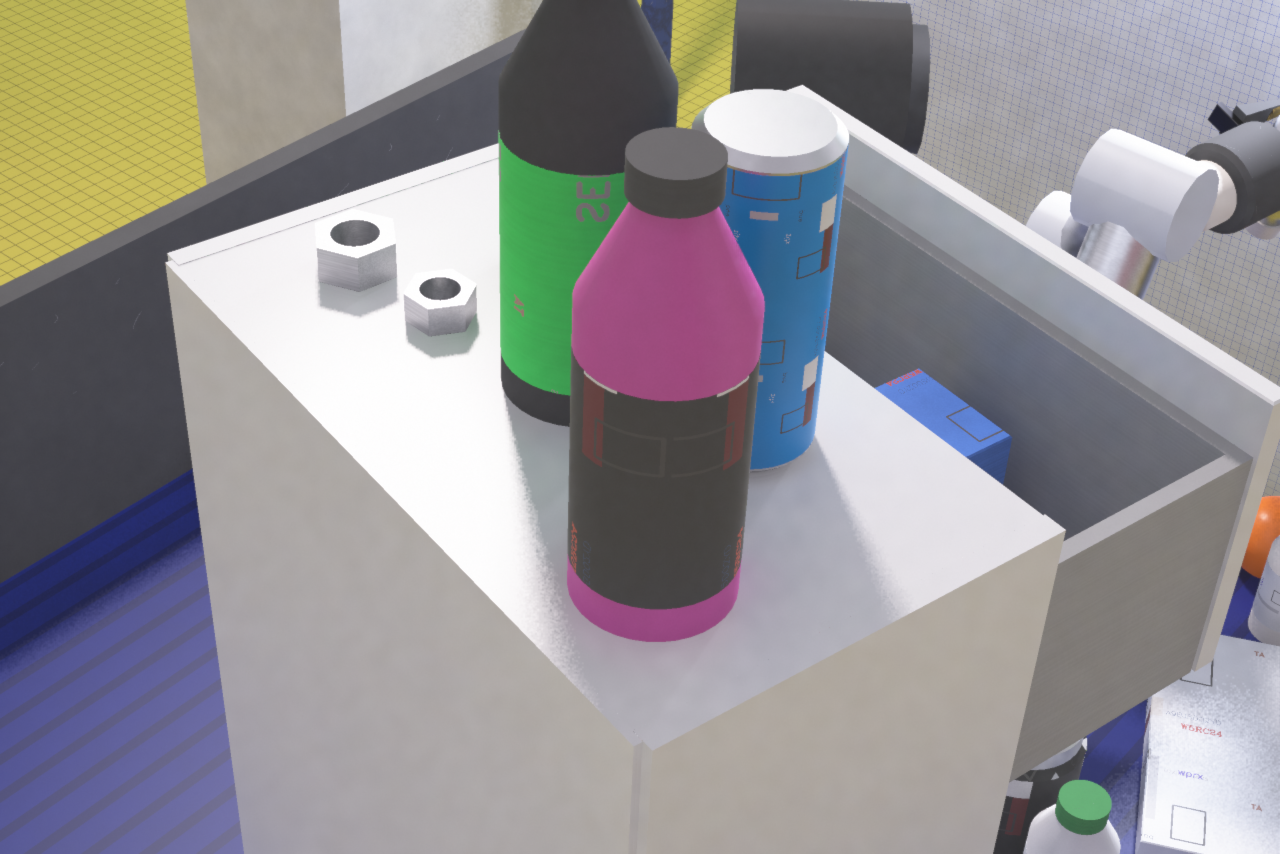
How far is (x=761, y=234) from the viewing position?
0.66m

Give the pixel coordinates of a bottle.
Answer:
(663, 400)

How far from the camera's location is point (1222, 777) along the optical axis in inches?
50.07

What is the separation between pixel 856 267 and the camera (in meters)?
0.97

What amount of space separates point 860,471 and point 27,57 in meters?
3.07

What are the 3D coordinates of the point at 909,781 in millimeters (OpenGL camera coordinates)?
(100, -132, -741)

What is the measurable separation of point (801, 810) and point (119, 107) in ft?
9.55

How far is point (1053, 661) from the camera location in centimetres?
80.2

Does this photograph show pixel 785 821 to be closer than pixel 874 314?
Yes

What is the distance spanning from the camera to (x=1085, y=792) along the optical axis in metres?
1.14

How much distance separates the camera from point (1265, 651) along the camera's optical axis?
1364 mm

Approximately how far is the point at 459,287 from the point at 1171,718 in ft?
2.33

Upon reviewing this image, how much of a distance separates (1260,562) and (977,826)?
70.3 cm

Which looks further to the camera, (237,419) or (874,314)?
(874,314)

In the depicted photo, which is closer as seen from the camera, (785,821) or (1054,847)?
(785,821)

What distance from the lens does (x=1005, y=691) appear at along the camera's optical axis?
0.75 m

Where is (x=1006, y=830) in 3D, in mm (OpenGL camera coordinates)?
(222, -245, -1206)

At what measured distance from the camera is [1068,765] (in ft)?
3.89
